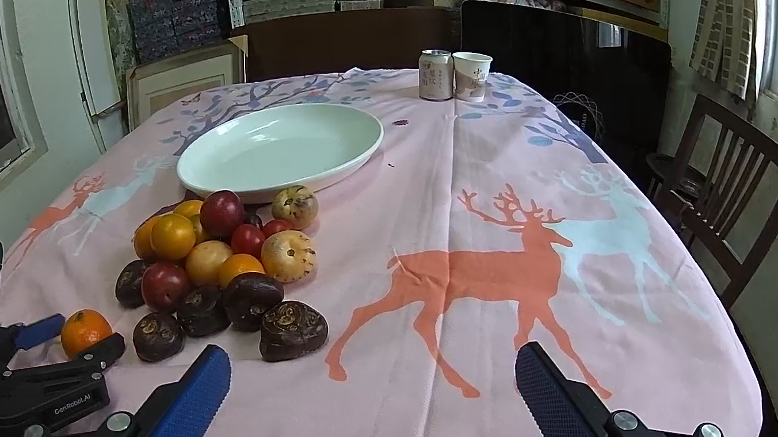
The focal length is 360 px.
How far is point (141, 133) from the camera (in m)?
0.59
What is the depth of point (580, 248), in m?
0.27
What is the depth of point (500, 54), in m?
1.11
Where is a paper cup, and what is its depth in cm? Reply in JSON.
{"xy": [470, 66], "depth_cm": 54.5}
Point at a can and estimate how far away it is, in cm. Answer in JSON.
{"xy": [435, 64], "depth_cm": 56.0}
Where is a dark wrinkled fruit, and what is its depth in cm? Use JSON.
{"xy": [294, 331], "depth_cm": 20.6}
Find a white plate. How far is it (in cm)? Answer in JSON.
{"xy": [256, 154], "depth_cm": 43.9}
